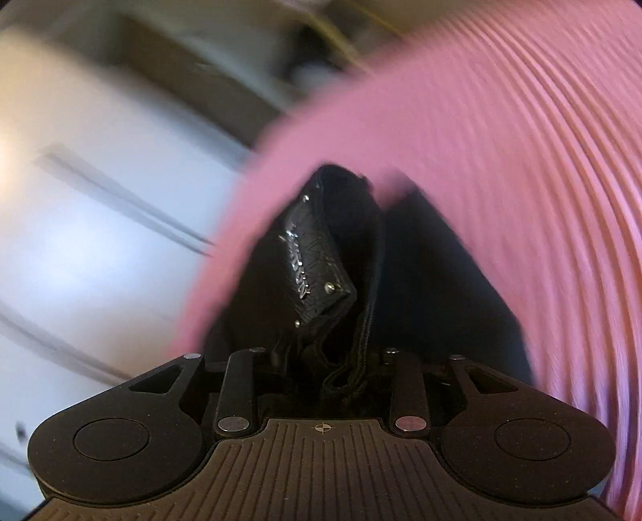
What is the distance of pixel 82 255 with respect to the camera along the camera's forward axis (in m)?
1.11

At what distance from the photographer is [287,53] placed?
1583 mm

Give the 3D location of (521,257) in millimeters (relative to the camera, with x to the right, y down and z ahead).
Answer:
(123, -6, 158)

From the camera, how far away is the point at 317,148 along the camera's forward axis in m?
0.49

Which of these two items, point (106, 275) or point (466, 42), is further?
point (106, 275)

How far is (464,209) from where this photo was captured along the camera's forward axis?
0.684 feet

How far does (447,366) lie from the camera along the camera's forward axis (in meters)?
0.08

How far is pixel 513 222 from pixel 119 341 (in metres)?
1.64

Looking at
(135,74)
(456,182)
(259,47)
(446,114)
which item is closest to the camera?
(456,182)

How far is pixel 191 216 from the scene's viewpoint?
1.46 metres

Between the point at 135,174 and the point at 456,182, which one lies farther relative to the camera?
the point at 135,174

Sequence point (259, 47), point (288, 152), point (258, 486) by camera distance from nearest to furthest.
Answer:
point (258, 486), point (288, 152), point (259, 47)

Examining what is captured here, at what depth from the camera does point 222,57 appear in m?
2.00

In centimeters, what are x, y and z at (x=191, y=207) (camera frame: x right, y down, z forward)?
(-71.2, -32.0, 145.9)

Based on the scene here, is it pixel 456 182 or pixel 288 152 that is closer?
pixel 456 182

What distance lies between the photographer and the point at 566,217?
0.14 metres

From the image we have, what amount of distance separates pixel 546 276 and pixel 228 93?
2986 mm

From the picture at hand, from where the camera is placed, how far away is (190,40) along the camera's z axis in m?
1.85

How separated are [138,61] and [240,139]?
1565 millimetres

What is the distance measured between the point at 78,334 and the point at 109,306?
24.0cm

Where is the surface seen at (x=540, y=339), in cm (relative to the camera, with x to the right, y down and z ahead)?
(11.9, 4.0, 12.9)

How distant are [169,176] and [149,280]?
1.812ft

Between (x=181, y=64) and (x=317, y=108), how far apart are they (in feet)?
8.37
